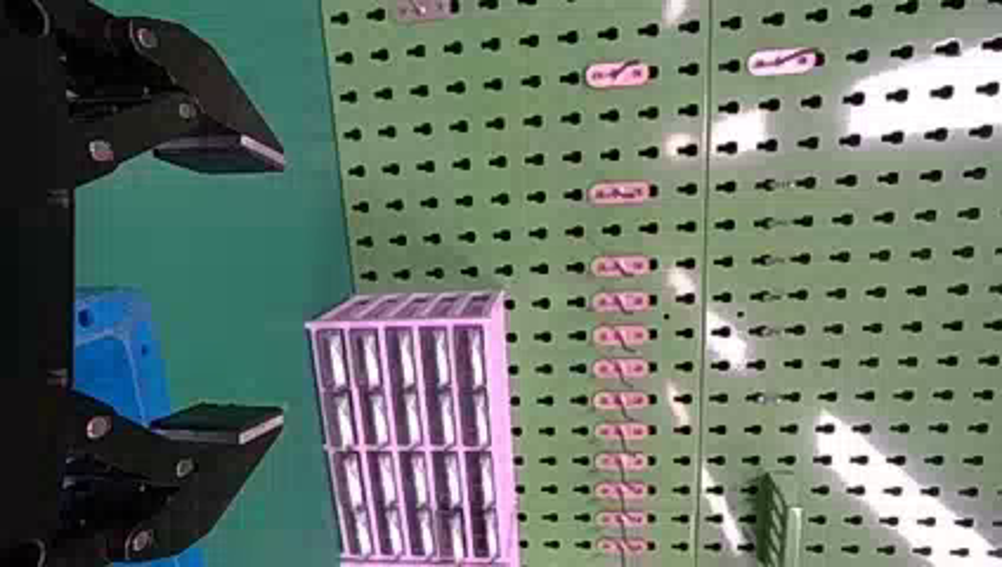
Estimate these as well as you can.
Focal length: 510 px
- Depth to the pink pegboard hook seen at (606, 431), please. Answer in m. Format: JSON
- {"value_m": 0.757}
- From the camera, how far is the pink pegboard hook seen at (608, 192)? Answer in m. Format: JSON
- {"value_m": 0.682}
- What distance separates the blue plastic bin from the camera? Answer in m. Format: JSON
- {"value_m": 0.240}
